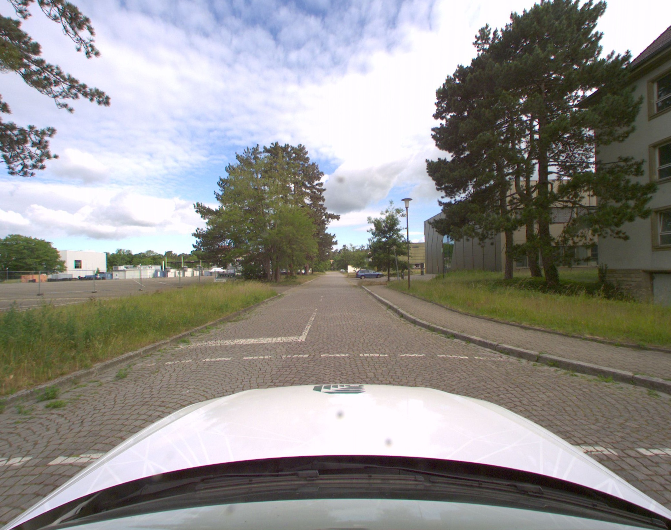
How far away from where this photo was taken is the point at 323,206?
46924 mm

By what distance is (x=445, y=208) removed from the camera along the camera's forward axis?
1881cm

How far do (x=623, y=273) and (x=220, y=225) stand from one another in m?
35.0

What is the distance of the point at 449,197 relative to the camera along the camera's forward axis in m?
21.5

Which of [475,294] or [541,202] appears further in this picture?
[541,202]

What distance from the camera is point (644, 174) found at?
56.4ft

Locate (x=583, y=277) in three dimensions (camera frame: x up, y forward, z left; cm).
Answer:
(-94, 2309, -1837)

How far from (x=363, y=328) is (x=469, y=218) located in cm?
1239

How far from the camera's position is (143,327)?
7031 mm

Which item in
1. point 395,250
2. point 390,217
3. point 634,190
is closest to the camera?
point 634,190

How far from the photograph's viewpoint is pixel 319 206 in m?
46.5

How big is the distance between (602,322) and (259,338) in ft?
25.3

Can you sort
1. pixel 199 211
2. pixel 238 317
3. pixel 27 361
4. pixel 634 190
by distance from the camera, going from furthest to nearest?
pixel 199 211
pixel 634 190
pixel 238 317
pixel 27 361

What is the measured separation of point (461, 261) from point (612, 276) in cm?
2322

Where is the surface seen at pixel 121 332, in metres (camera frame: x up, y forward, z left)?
(-1.39, 6.38, 4.43)

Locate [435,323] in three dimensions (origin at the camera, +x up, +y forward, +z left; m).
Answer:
(-1.58, 8.44, -2.70)

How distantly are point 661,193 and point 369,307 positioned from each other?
1702cm

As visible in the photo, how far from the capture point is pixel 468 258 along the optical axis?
132 feet

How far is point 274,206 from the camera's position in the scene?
32.3 m

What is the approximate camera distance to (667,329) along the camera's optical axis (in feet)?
19.0

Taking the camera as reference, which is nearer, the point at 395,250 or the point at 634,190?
the point at 634,190

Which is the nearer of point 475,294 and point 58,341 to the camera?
point 58,341

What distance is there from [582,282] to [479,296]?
15135mm
